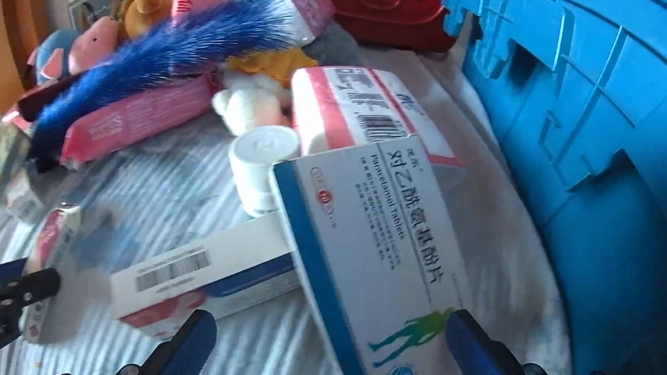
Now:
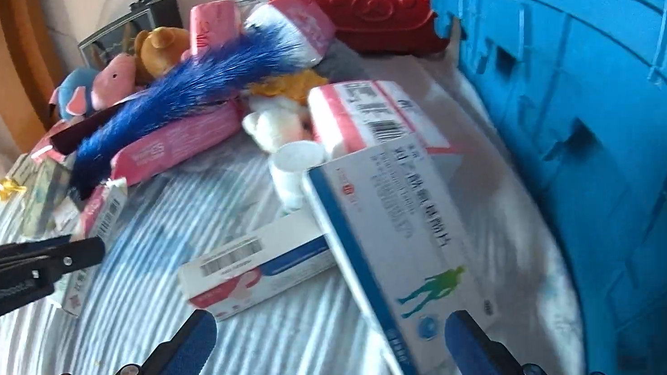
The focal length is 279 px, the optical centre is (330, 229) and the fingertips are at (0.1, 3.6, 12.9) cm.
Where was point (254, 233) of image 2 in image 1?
[203, 241]
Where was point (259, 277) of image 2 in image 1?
[204, 298]
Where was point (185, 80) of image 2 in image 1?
[154, 45]
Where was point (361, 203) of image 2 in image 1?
[337, 216]
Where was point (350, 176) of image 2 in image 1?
[328, 179]
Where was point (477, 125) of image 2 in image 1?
[479, 135]
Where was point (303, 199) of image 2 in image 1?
[270, 200]
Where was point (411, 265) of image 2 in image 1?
[391, 303]
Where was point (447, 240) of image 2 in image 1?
[439, 275]
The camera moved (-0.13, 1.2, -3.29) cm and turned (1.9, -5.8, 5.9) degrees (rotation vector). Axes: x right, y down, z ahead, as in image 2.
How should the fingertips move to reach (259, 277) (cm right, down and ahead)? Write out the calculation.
Match in image 1: (204, 298)
Lens distortion: too large to triangulate
Estimated depth ≈ 14.3 cm
Right of the camera ≈ -3.8 cm
Down from the camera ≈ 2.5 cm
Offset = (right, down, depth) − fingertips = (-3.8, 2.5, 14.3) − (0.1, 3.6, 12.9) = (-3.9, -1.1, 1.4) cm
Between the fingers? no
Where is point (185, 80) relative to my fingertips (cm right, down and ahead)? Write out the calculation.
Match in image 1: (154, 45)
Lens distortion: too large to triangulate
Estimated depth ≈ 18.7 cm
Right of the camera ≈ -12.2 cm
Down from the camera ≈ -12.6 cm
Offset = (right, down, depth) − fingertips = (-12.2, -12.6, 18.7) − (0.1, 3.6, 12.9) = (-12.3, -16.2, 5.8) cm
Between the fingers? no
